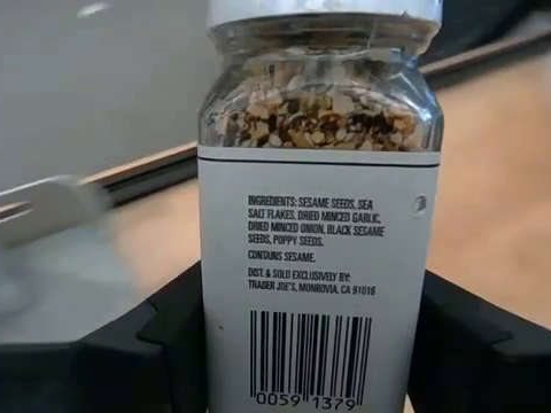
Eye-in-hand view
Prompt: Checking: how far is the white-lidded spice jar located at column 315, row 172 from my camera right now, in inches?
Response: 2.6

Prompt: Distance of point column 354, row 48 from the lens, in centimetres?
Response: 6.6

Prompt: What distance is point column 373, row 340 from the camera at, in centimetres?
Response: 7.3

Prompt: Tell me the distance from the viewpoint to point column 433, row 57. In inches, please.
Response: 16.1

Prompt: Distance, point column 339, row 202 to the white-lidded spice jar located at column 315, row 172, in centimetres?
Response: 0.7

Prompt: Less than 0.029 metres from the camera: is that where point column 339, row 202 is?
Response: No.

